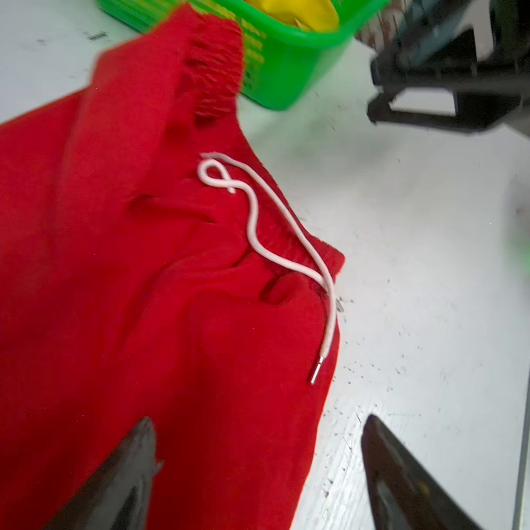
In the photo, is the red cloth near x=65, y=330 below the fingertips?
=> no
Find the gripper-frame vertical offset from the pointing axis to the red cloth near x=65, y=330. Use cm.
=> 2.4 down
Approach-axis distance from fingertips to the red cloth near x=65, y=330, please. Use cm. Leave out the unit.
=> 7.7
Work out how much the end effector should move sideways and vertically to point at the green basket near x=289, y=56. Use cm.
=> 3.7 right, 12.3 up
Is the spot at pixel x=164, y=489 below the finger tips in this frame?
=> yes
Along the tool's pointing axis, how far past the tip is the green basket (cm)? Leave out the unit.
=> 28.6
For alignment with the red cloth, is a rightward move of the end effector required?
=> no
